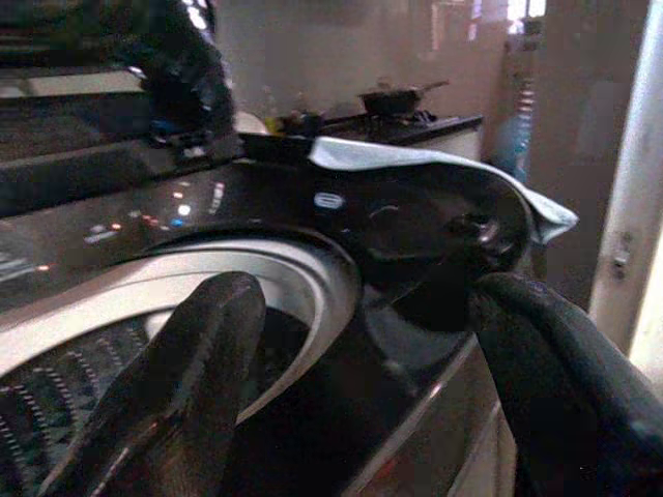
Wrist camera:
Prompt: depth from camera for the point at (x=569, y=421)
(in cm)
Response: 6.5 cm.

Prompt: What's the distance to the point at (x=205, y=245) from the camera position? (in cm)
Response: 55.0 cm.

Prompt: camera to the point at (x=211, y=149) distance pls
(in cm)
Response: 53.2 cm.

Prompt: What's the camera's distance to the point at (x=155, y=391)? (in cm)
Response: 6.1 cm.

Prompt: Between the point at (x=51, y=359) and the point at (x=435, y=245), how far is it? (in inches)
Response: 19.9 in.

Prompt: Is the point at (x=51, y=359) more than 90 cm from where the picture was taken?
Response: Nope.

